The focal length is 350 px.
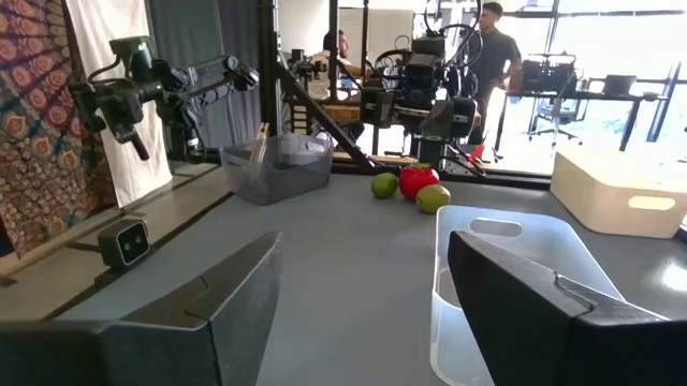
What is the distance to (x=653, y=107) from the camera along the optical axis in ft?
10.320

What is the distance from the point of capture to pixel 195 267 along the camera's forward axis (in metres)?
0.429

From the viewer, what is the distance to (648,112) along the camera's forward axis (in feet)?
10.385

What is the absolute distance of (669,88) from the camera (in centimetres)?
304.2

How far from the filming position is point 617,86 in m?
3.173

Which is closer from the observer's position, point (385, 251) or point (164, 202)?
point (385, 251)

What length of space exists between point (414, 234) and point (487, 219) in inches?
4.91

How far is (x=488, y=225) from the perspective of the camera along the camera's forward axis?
0.415 metres

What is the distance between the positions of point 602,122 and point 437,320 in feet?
13.205

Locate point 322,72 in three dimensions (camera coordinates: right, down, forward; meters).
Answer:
(-0.122, -0.739, 2.144)

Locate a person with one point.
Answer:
[493, 44]

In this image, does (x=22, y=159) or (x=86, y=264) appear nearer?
(x=86, y=264)

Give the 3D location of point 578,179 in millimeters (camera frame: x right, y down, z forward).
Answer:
(395, -22, 582)

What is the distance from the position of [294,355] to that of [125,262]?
24.8cm

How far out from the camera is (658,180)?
1.695 feet

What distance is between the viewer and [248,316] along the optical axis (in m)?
0.077

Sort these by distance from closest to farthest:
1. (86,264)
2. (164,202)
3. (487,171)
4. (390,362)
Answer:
1. (390,362)
2. (86,264)
3. (164,202)
4. (487,171)

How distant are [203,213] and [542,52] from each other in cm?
371.5
